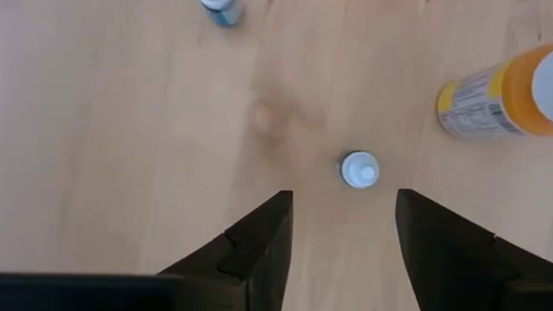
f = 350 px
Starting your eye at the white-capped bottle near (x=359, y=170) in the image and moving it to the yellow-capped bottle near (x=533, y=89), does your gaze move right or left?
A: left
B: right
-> B
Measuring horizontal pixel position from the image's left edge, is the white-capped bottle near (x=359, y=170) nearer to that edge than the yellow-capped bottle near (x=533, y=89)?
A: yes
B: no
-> A
